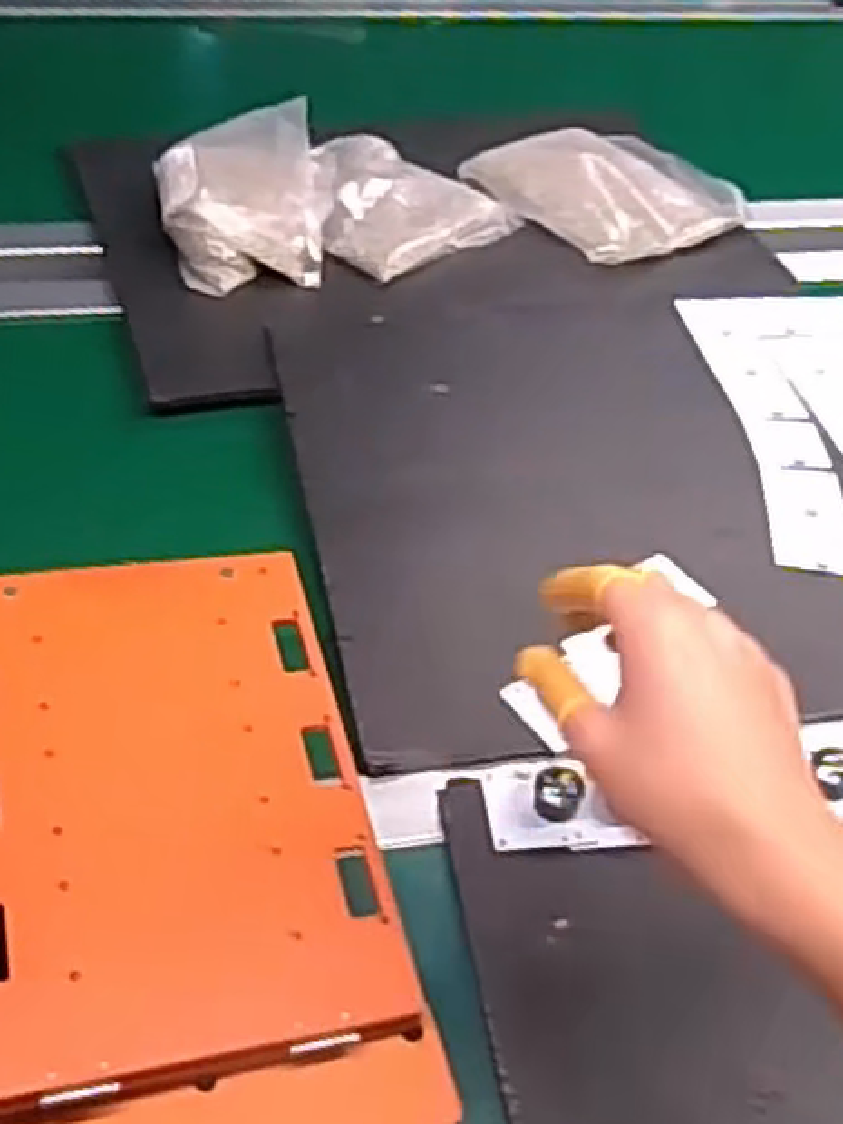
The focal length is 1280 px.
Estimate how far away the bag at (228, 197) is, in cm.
91.2
